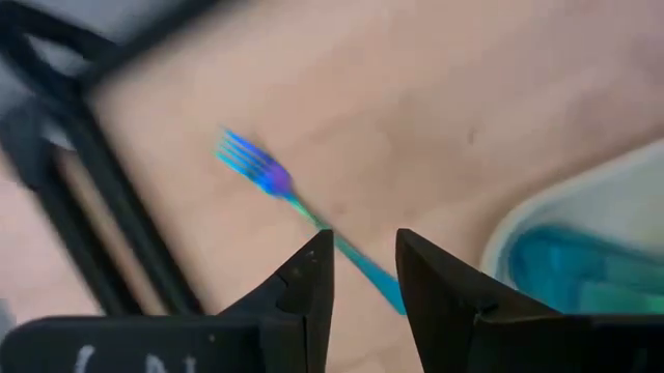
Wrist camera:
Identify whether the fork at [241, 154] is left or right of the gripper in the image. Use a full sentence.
In the photo, the fork at [241, 154] is found to the left of the gripper.
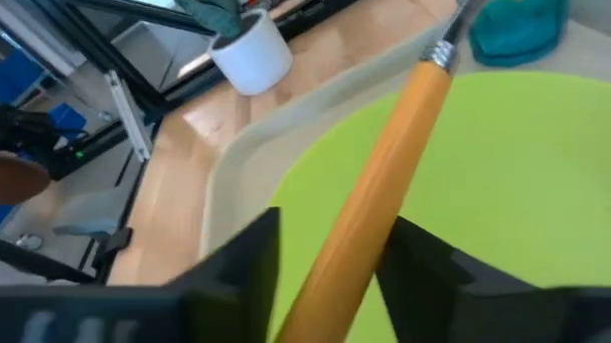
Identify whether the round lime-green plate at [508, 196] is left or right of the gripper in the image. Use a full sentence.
In the photo, the round lime-green plate at [508, 196] is found to the right of the gripper.
